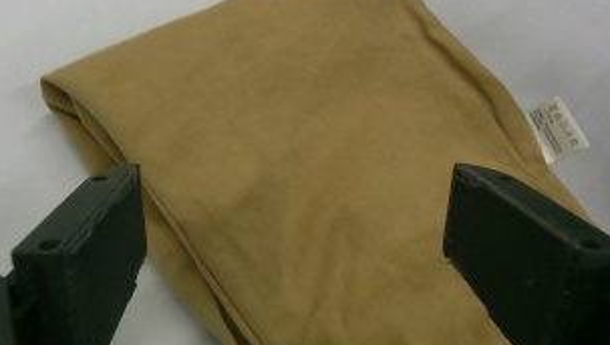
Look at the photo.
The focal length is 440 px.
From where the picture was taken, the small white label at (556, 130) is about twenty centimetres away.
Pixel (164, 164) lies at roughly thirteen centimetres from the camera.
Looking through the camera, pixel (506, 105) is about twenty-one centimetres away.
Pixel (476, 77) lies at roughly twenty-one centimetres from the camera.
